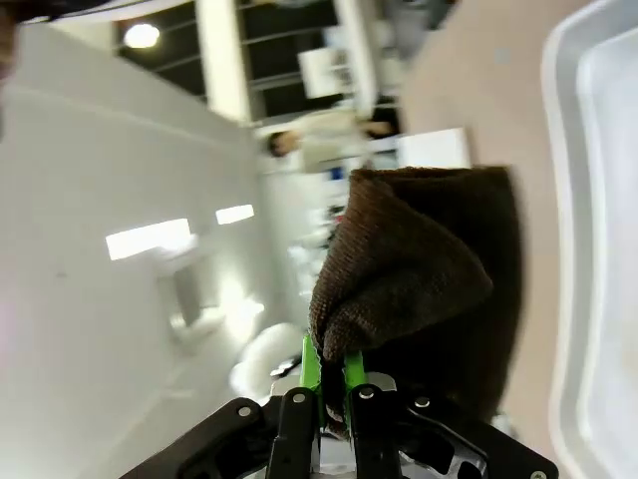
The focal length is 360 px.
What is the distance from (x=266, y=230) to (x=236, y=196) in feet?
3.474

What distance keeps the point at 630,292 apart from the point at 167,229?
300.4 centimetres

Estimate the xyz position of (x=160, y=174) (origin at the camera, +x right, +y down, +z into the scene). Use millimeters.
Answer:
(-1320, -606, 2808)

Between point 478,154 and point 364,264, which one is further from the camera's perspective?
point 478,154

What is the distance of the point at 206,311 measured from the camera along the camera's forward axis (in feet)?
10.546

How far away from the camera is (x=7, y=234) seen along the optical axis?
127.7 cm

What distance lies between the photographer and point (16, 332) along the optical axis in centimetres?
123.8

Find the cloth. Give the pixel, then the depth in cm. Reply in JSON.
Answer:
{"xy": [419, 289], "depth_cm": 11.8}

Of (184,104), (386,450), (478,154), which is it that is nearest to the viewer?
(386,450)

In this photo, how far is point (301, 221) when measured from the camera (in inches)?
224.81

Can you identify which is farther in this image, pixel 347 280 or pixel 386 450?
pixel 347 280

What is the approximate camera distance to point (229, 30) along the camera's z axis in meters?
4.625

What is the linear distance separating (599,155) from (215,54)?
219.00 inches

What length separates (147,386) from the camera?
6.971 ft

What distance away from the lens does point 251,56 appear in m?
5.065

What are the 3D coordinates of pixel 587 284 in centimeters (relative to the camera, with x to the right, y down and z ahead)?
(21.5, 3.0, 23.6)

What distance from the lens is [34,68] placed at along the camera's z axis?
1.406 metres

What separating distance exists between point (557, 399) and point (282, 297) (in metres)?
5.577
